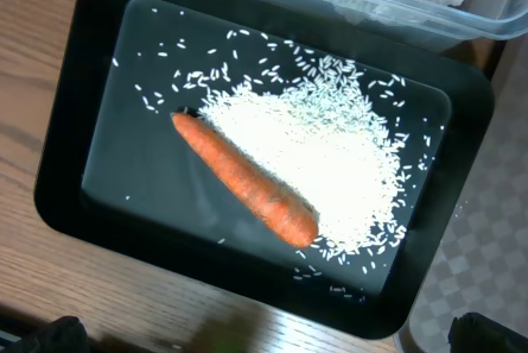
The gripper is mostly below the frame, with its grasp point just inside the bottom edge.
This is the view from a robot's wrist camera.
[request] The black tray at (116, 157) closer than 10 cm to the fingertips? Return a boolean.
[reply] False
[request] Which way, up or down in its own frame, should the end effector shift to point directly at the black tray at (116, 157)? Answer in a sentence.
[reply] You'd move down.
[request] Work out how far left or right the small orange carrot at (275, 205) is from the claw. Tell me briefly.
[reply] From here, 0.7 cm right.
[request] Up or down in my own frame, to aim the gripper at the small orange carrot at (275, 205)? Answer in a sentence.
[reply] It's down in the gripper's frame.
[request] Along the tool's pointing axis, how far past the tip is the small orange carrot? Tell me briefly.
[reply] 16.8 cm forward.
